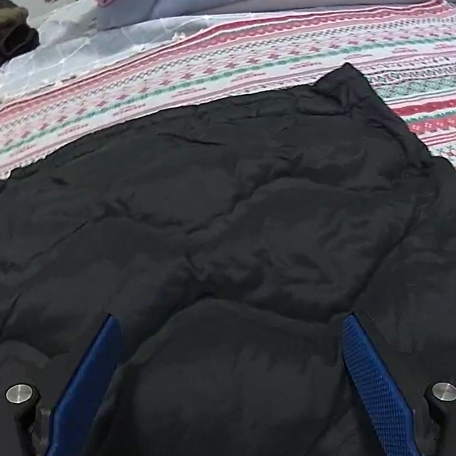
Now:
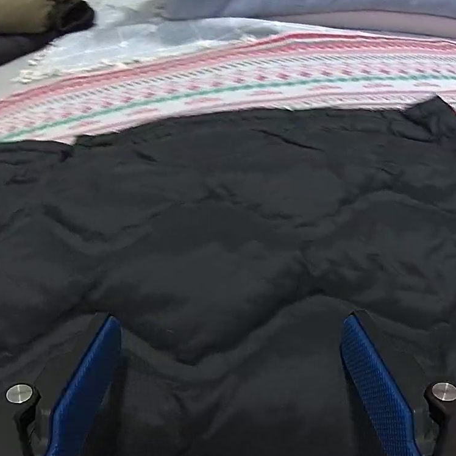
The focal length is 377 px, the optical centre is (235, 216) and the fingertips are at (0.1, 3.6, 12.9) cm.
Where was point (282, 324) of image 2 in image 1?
[171, 332]
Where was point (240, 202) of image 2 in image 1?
[135, 215]
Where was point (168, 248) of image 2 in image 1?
[67, 270]
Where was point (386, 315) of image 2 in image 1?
[281, 311]
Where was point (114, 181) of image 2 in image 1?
[29, 212]
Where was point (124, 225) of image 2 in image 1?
[35, 253]
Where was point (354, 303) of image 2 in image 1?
[246, 303]
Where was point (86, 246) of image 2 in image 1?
[5, 278]
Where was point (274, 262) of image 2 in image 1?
[161, 271]
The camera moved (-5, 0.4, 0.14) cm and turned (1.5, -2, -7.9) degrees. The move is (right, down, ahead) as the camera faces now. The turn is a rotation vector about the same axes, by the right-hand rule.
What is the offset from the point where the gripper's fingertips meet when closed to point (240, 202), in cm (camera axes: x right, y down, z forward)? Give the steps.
Same point in image 1: (135, 215)
Lens distortion: small
With the camera's turn undone = (135, 215) rotated by (-1.5, 2, 7.9) degrees = (149, 212)
Shift in x = 149 - 240 = -91 px
Pixels from centre = 149 - 235 = -86 px
Depth = (focal length × move right - pixels from centre × move ahead) / shift = (377 × (-5) - (-86) × 0.14) / (-91) = (-1885 - (-12.04)) / (-91) = -1872.96 / (-91) = 20.6 cm
Right of the camera = (x - centre x) × depth / focal length = (240 - 235) × 20.6 / 377 = 0.3 cm
Down from the camera = (y - centre y) × depth / focal length = (202 - 216) × 20.6 / 377 = -0.8 cm
From the fingertips = (right, down, depth) - fingertips = (0.3, -0.8, 20.6) - (0.1, 3.6, 12.9) = (0.2, -4.4, 7.7) cm
Is that point where the fingertips would close? no
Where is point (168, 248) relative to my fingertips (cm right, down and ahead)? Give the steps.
Same point in image 1: (67, 270)
Lens distortion: too large to triangulate
Estimated depth ≈ 17.4 cm
Right of the camera = (x - centre x) × depth / focal length = (168 - 235) × 17.4 / 377 = -3.1 cm
Down from the camera = (y - centre y) × depth / focal length = (248 - 216) × 17.4 / 377 = 1.5 cm
From the fingertips = (right, down, depth) - fingertips = (-3.1, 1.5, 17.4) - (0.1, 3.6, 12.9) = (-3.2, -2.1, 4.5) cm
Is that point where the fingertips would close? no
